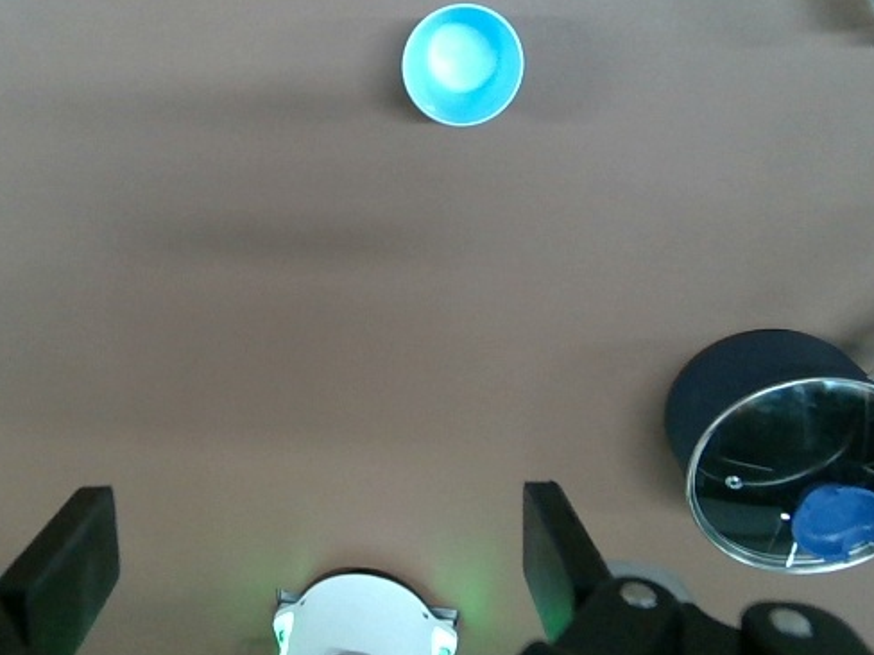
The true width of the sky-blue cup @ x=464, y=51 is 8.2 centimetres.
